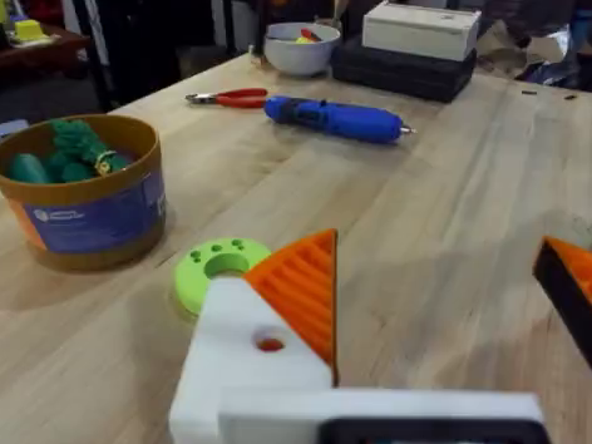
- range offset the point at 202,60 behind the bucket @ 84,191: 69.0 inches.
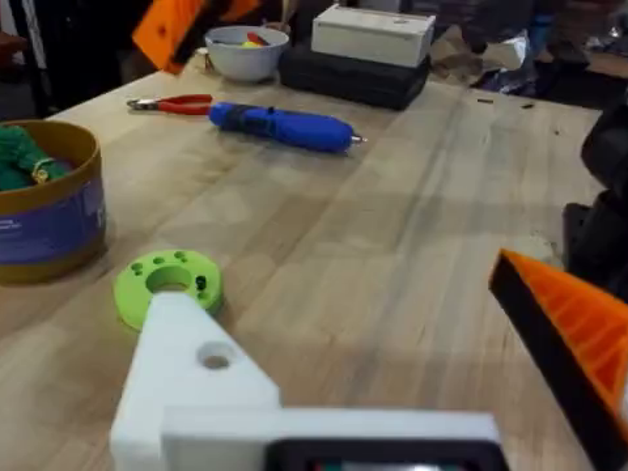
- range offset the point at 378,50 behind the point at 28,276: 16.5 inches.
